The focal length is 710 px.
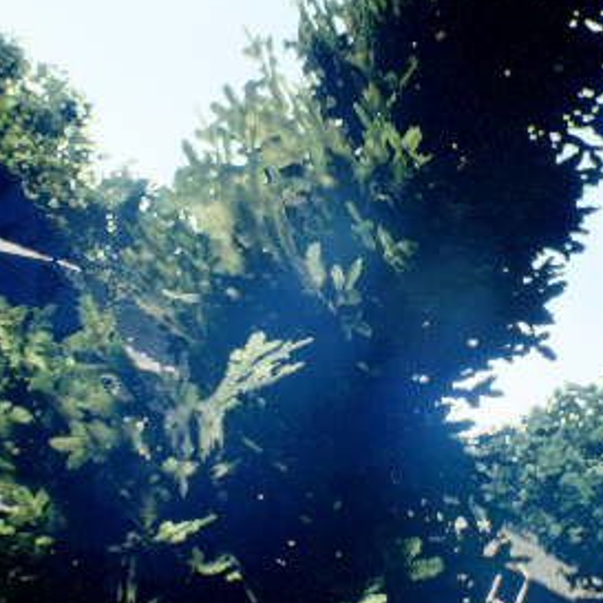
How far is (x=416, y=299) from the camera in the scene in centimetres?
764

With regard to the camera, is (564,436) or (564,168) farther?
(564,436)

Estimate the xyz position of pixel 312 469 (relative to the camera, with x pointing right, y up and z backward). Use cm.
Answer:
(17, -193, -817)

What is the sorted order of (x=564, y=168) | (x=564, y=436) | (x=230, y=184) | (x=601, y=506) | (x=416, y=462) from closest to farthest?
1. (x=416, y=462)
2. (x=230, y=184)
3. (x=564, y=168)
4. (x=601, y=506)
5. (x=564, y=436)

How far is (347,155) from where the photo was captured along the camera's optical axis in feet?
26.7

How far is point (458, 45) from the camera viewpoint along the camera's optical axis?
338 inches

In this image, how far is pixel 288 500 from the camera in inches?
326

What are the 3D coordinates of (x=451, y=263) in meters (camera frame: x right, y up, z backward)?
(2.00, 0.49, -9.05)

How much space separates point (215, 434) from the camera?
623 centimetres

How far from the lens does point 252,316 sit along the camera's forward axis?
26.9 feet

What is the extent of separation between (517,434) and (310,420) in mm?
36601

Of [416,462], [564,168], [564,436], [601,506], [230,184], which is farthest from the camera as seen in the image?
[564,436]

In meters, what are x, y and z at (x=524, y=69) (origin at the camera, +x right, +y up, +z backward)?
(2.83, 2.91, -8.60)

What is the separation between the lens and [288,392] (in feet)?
27.1

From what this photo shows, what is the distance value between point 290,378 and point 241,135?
2.82 m

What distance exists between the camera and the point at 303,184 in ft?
31.3

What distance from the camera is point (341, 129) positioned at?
1026 centimetres

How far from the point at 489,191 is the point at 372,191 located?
62.1 inches

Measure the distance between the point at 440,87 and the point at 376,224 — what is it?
91.1 inches

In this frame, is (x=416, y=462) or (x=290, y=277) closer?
(x=416, y=462)

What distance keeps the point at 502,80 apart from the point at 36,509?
7179 mm

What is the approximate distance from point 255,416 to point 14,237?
3384 cm
